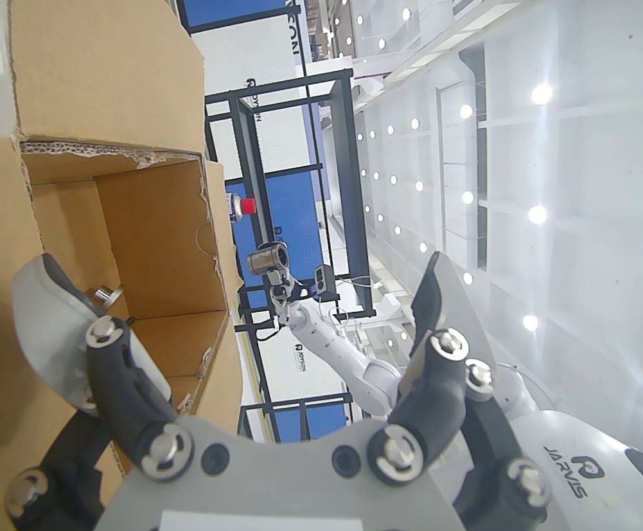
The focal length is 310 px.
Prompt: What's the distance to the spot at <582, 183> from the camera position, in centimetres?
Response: 399.6cm

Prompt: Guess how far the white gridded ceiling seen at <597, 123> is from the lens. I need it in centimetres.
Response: 367.0cm

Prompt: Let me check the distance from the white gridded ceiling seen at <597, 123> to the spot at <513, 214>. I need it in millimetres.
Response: 1496mm

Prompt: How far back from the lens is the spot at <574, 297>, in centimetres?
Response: 442.0cm

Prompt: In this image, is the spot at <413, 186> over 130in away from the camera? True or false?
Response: True

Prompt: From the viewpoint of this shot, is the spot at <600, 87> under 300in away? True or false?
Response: True

